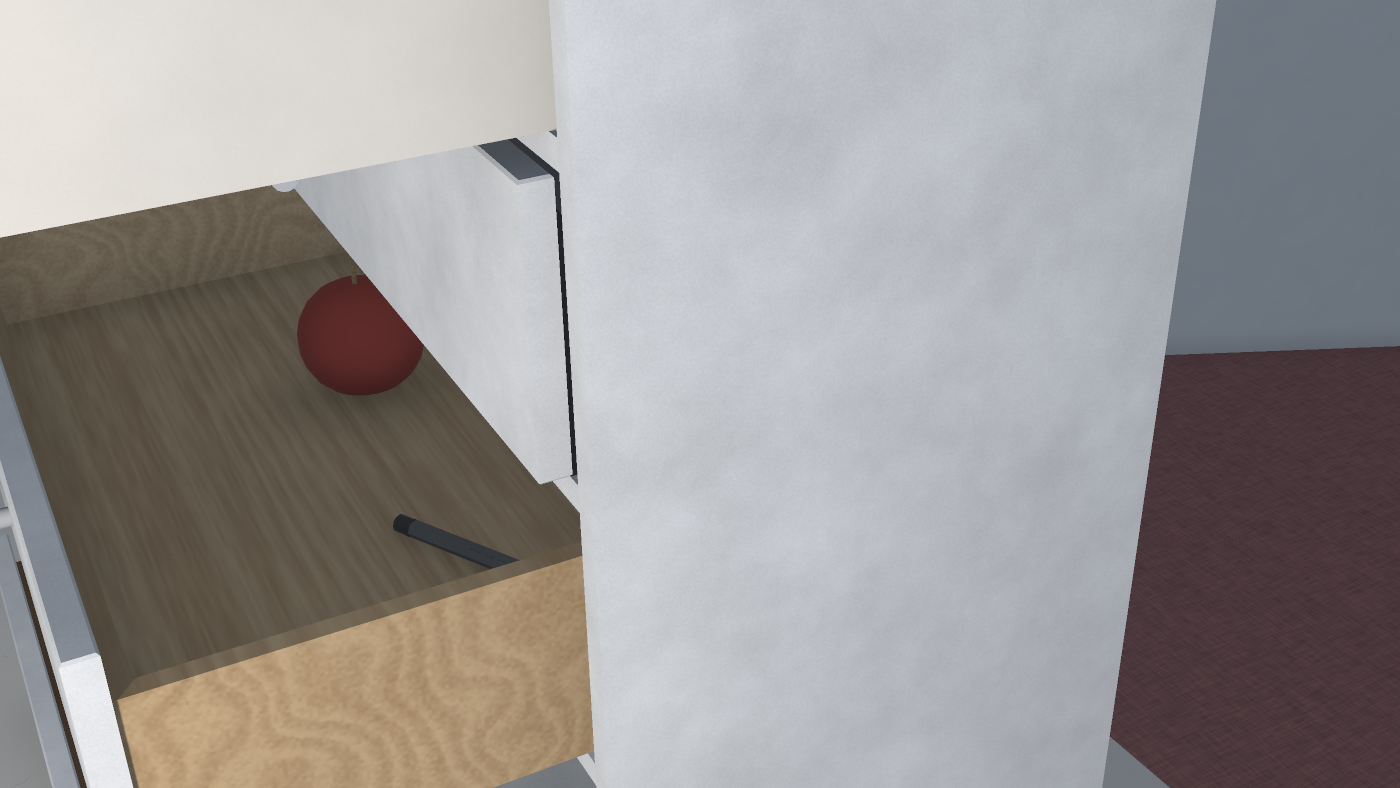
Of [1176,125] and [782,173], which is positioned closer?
[782,173]

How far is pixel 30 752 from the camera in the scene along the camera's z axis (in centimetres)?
98.2

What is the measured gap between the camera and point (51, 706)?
83.6 cm

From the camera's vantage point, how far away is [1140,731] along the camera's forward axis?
1.973m

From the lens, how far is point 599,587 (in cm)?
54.7

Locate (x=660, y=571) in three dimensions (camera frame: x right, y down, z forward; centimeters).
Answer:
(-1.3, 6.1, 55.7)

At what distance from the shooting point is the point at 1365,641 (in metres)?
2.116

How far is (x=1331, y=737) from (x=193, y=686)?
174.5cm

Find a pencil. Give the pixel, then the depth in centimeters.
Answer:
(450, 542), 70.6 centimeters

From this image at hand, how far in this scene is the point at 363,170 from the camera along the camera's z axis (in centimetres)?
63.9

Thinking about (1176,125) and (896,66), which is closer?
(896,66)

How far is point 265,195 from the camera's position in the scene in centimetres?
94.8

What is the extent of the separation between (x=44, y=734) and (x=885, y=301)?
51.5 cm

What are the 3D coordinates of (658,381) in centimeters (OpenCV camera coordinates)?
(-1.3, -0.4, 52.1)

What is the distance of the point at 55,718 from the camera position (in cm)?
82.8

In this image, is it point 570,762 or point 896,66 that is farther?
point 570,762

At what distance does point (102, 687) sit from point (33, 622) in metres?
0.484

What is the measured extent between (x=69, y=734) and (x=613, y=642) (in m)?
0.423
